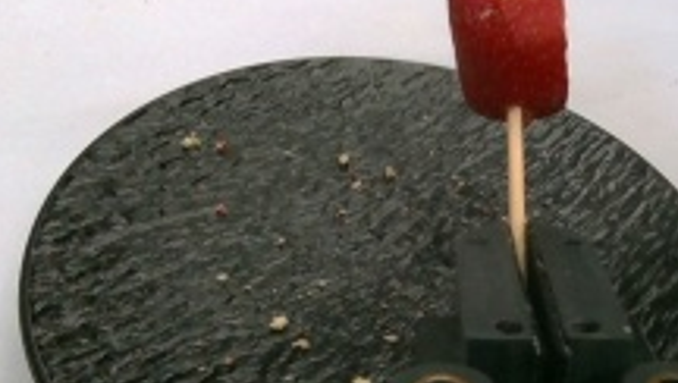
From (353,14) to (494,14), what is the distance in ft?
0.890

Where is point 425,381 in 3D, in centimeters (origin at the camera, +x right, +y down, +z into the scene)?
(0.9, 2.0, 7.0)

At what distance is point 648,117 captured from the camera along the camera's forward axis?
317 mm

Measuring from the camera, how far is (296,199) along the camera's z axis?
0.761 feet

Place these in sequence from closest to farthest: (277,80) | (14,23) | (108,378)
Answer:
(108,378)
(277,80)
(14,23)

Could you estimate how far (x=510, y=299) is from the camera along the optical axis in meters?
0.083

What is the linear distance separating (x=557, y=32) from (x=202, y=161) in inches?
6.14

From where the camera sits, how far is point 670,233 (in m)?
0.219

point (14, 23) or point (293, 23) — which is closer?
point (14, 23)

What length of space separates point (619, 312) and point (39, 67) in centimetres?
27.5

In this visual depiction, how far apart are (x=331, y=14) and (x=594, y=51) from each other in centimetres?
14.3

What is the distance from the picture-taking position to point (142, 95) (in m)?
0.288

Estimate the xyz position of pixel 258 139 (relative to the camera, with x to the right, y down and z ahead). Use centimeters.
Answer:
(-2.7, -1.8, 25.0)

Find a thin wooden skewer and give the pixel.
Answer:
[513, 161]

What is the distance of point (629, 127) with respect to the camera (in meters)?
0.308

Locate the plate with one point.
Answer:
(221, 274)

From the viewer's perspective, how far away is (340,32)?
34.6 cm

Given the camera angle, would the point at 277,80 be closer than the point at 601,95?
Yes

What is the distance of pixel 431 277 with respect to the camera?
0.212 metres
